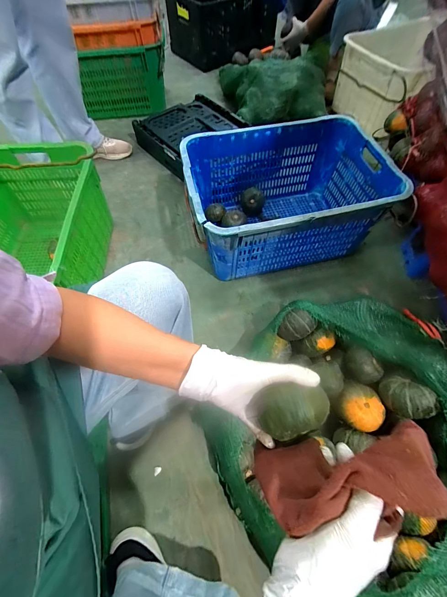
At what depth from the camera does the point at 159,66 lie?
1178 millimetres

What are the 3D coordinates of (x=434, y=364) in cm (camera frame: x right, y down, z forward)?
(44.5, 13.9, 56.9)

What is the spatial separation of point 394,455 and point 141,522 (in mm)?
646

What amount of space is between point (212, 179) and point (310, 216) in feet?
1.486

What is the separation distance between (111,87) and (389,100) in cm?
121.9

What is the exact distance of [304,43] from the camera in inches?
51.58

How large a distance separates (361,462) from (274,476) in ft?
0.312

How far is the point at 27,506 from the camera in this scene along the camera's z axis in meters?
0.220

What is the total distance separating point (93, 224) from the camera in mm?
838

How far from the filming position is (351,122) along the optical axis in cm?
86.1

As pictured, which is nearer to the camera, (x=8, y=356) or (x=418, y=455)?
(x=418, y=455)

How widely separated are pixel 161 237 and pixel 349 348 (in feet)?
2.458

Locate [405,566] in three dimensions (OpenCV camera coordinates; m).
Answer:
(0.330, 0.483, 0.489)

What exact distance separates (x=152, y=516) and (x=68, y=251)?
686mm

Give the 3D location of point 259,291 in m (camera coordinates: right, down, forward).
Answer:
(0.122, -0.024, 0.906)

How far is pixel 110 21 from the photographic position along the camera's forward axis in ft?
3.409

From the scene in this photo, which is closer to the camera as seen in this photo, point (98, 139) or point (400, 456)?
point (400, 456)

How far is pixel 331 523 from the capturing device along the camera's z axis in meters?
0.238

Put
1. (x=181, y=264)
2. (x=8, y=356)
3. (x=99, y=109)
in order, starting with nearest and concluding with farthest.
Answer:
(x=8, y=356)
(x=181, y=264)
(x=99, y=109)

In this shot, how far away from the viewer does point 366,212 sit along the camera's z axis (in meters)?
0.718

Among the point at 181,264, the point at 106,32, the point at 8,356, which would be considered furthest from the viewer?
the point at 106,32

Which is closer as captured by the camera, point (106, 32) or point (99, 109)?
point (106, 32)

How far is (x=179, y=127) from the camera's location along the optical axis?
119.8 centimetres
